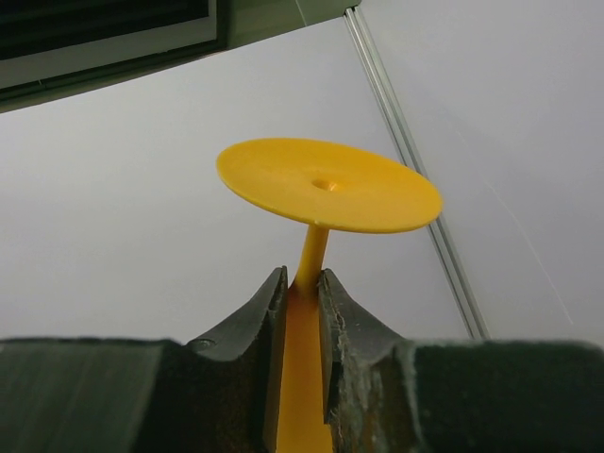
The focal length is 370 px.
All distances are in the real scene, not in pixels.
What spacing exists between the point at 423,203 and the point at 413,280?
68.2 centimetres

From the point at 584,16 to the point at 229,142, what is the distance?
570mm

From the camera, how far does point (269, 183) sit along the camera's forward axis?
0.14 metres

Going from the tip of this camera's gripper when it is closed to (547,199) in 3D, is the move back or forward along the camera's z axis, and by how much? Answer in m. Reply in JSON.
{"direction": "forward", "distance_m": 0.379}

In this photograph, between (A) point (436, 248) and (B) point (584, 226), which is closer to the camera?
(B) point (584, 226)

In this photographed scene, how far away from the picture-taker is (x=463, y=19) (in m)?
0.56

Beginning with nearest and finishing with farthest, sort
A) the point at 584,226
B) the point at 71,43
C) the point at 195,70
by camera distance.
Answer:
the point at 584,226, the point at 195,70, the point at 71,43

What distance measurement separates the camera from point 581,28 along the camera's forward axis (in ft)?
1.36

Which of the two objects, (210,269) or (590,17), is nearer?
(590,17)

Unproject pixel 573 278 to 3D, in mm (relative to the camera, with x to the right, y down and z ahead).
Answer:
(393, 71, 536)

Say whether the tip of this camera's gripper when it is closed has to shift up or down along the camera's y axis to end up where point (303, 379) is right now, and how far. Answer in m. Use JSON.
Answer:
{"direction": "down", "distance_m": 0.035}

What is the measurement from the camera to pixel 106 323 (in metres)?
0.65

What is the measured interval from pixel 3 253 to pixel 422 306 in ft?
2.61

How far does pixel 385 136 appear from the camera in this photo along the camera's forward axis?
80.7 centimetres

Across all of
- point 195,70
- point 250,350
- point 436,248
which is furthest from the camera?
point 436,248

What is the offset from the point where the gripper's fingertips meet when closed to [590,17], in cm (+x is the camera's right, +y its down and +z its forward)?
(31.6, -25.5, 25.6)

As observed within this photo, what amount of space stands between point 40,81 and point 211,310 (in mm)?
2111

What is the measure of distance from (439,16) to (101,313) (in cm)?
77.2

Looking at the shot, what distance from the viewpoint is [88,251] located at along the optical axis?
663 millimetres

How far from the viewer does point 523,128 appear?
20.74 inches

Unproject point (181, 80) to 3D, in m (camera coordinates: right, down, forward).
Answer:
(-0.247, -0.300, 0.732)

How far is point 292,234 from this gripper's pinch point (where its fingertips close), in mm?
590

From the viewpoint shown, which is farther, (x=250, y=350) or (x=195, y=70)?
(x=195, y=70)

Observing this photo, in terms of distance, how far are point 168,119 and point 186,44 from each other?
1.80 m

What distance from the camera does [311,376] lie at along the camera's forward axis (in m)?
0.13

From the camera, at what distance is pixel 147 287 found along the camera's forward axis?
2.214 feet

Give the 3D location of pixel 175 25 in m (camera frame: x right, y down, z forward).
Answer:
(-0.769, -1.216, 2.159)
